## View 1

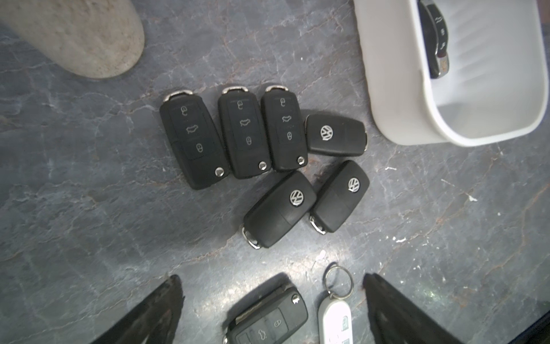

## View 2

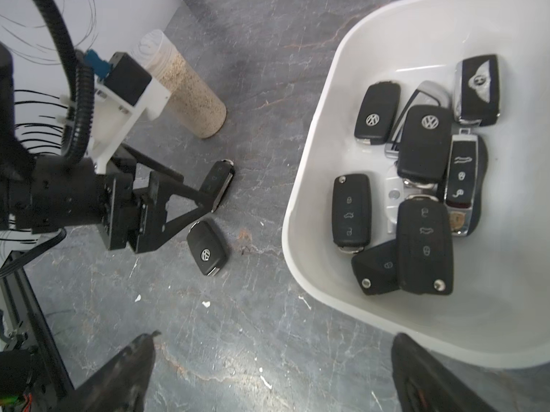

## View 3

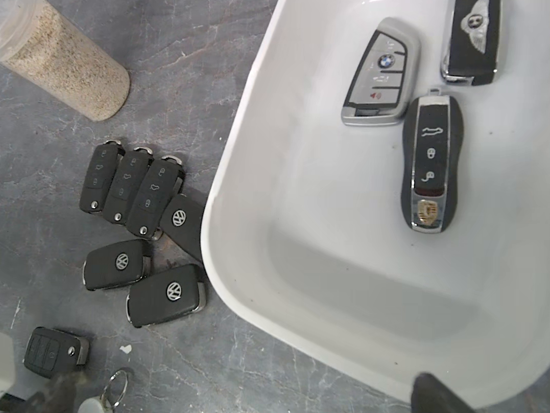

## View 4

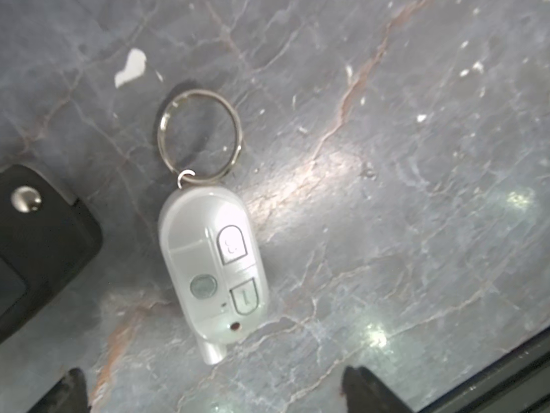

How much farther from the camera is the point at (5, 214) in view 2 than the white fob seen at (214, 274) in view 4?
61 millimetres

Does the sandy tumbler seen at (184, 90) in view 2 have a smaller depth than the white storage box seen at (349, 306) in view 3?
nope

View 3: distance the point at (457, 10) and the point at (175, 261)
256 millimetres

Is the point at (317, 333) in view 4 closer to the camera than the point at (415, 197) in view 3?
yep

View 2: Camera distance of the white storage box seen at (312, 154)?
207 millimetres

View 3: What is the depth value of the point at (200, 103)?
306 millimetres

